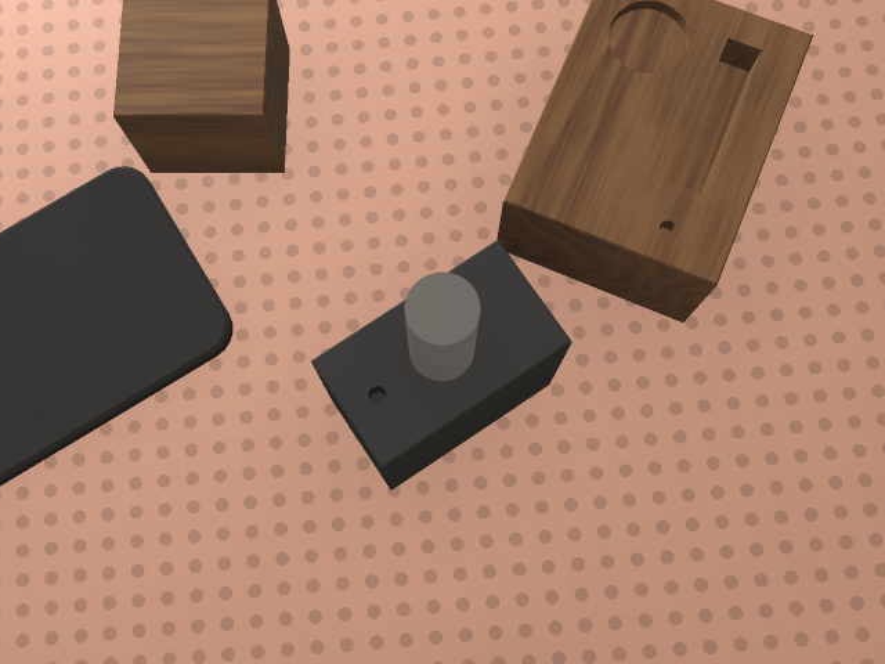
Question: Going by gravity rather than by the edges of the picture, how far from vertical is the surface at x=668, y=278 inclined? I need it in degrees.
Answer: 0

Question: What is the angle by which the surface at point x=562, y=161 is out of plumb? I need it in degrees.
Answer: 90

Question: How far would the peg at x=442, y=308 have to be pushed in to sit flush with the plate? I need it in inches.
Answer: 1.7

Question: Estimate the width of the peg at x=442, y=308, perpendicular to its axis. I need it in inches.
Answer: 0.7

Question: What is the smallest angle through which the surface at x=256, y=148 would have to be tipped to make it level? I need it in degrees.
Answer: 90

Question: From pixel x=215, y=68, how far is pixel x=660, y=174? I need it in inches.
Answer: 5.5

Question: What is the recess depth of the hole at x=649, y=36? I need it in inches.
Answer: 0.2

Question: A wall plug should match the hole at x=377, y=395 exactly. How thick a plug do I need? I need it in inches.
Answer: 0.2

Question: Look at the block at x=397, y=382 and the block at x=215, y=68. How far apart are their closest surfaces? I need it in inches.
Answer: 3.0

